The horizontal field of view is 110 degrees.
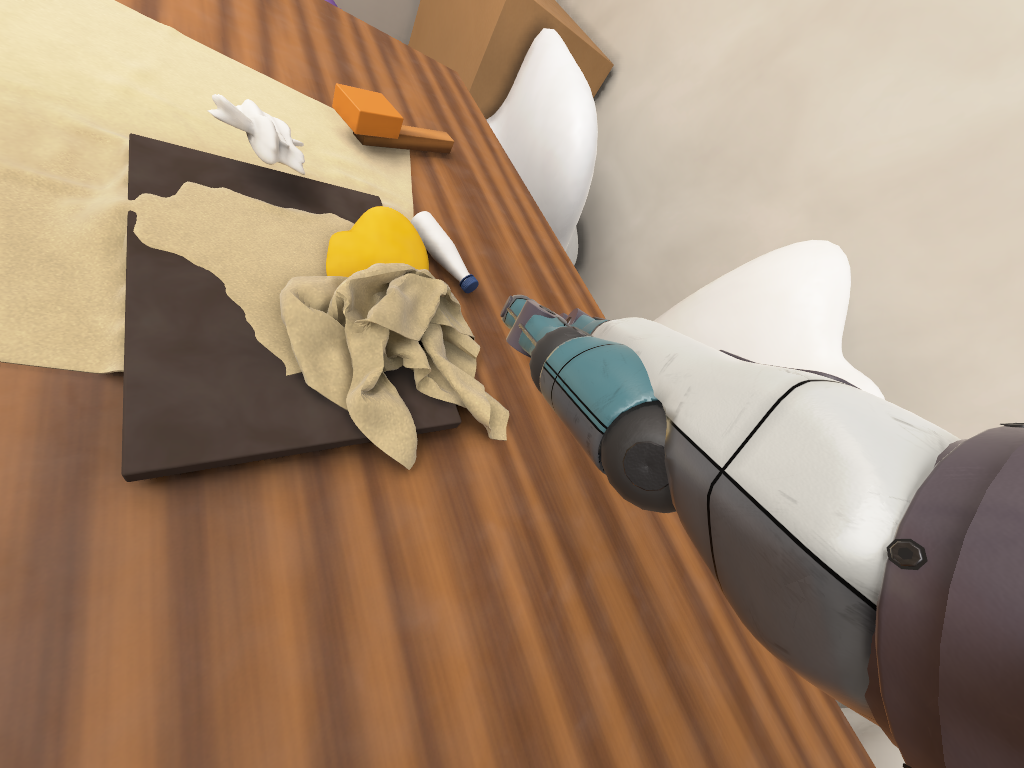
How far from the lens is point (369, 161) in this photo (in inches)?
22.34

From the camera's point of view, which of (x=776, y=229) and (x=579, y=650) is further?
(x=776, y=229)

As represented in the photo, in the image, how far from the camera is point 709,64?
1144mm

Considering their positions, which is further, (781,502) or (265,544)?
(265,544)

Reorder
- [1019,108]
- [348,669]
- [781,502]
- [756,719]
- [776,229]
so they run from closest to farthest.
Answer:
[781,502] < [348,669] < [756,719] < [1019,108] < [776,229]

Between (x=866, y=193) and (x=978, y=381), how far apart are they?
49.5 cm

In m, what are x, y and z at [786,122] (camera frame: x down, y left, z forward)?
(-0.725, -0.761, 1.005)

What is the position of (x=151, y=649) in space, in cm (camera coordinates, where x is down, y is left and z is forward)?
(14.9, 20.3, 20.4)

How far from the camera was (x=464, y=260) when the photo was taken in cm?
56.0

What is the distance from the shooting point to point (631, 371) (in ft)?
0.35

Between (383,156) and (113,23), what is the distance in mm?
321

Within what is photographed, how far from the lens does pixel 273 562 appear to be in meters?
0.25

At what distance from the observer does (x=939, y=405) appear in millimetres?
827

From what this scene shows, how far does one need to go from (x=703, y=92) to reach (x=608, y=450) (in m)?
1.54

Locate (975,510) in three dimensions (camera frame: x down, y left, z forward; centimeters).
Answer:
(1.6, -5.8, 4.5)

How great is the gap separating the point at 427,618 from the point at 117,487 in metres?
0.23

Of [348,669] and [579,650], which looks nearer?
[348,669]

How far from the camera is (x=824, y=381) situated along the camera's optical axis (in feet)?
0.23

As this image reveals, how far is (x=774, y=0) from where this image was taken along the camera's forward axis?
3.304ft

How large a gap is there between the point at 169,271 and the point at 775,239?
1.32 m

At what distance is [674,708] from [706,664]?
0.07m

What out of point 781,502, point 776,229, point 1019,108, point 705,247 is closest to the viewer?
point 781,502

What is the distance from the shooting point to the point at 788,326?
0.86 m
